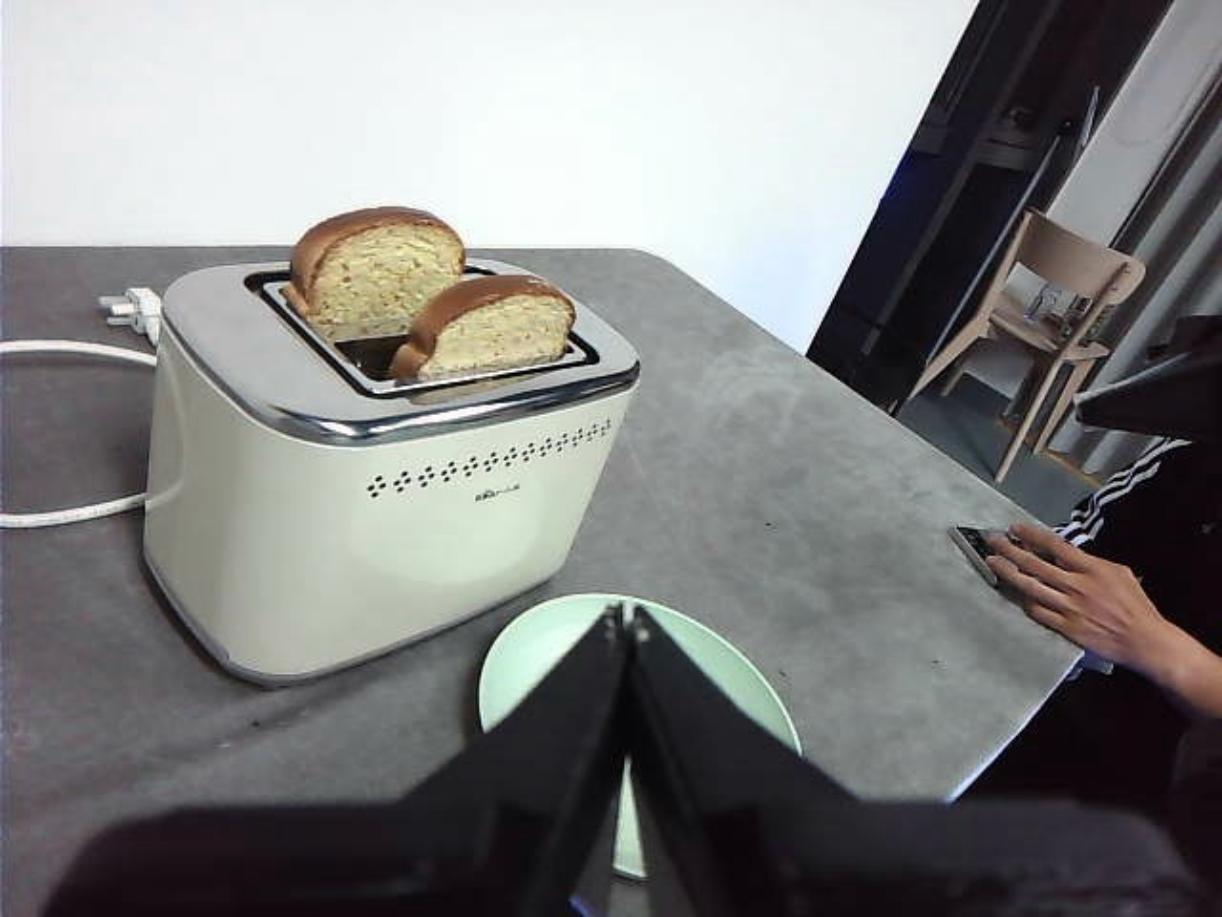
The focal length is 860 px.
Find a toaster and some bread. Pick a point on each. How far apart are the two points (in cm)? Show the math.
Toaster: pixel (340, 511), depth ≈ 39.5 cm
Bread: pixel (510, 319), depth ≈ 43.9 cm
Difference in the image plane ≈ 11.8 cm
Depth difference = 43.9 - 39.5 = 4.4 cm
Total distance = √(difference in the image plane² + depth difference²) = √(11.8² + 4.4²) = 12.6 cm
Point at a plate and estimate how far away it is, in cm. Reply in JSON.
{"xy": [545, 631], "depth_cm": 54.7}
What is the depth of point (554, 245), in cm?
118.6
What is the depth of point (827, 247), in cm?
169.8
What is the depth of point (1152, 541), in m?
1.041
